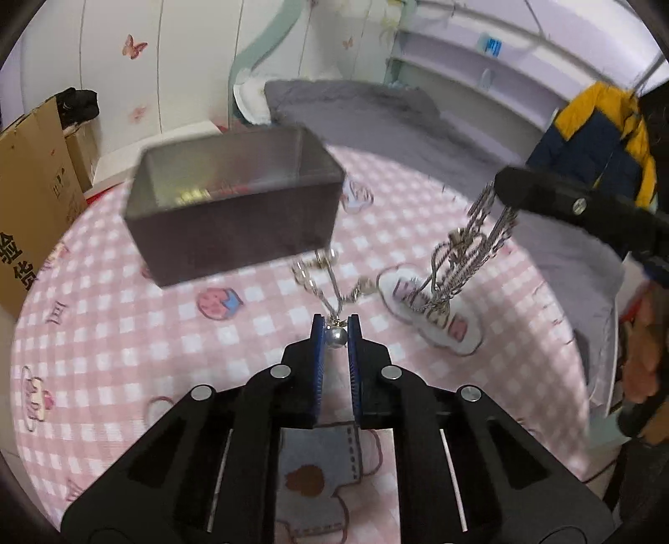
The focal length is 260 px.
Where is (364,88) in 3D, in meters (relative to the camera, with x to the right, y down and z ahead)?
(0.148, -0.893, 1.150)

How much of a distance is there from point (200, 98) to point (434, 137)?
3.788ft

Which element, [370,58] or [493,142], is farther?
[370,58]

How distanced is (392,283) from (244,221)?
11.6 cm

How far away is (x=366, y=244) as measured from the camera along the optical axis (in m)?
0.217

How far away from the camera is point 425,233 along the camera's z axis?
0.798ft

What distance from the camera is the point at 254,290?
16.9 centimetres

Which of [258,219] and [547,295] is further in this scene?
[547,295]

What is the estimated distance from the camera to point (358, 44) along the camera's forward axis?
1.225 meters

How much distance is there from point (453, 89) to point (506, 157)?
0.553 metres

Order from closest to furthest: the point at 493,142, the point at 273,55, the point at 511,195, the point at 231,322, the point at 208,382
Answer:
the point at 511,195, the point at 208,382, the point at 231,322, the point at 273,55, the point at 493,142

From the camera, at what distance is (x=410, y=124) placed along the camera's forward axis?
1056mm

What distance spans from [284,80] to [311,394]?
1.291 meters

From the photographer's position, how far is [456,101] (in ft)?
4.269

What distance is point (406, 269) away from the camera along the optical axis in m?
0.207

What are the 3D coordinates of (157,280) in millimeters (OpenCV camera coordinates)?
(-124, 15, 147)

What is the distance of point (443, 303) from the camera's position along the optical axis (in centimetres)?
18.8
